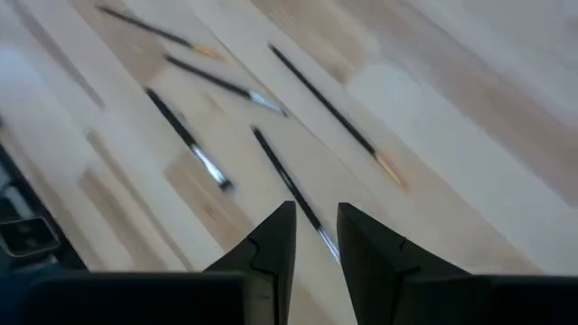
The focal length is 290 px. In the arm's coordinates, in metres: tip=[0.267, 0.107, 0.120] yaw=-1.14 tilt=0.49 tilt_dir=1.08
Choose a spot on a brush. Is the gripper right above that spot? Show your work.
Brush: pixel (291, 188)
Going straight down, the gripper lands at: (354, 191)
Error right in the picture ≈ -0.052 m
Error up in the picture ≈ 0.001 m
Picture right, in the arm's axes = (cos(yaw), sin(yaw)) = (cos(-1.14), sin(-1.14)) = (0.418, -0.909)
Picture up, in the arm's axes = (-sin(yaw), cos(yaw)) = (0.909, 0.418)
Move = error right · picture right + error up · picture up = -0.052 · (0.418, -0.909) + 0.001 · (0.909, 0.418) = (-0.021, 0.048) m
New position = tip + move = (0.267, 0.107) + (-0.021, 0.048) = (0.246, 0.155) m
Distance to move = √((-0.021)² + 0.048²) = 0.052 m
Lined up (within 0.02 m)? 0.052 ≥ 0.02, so no
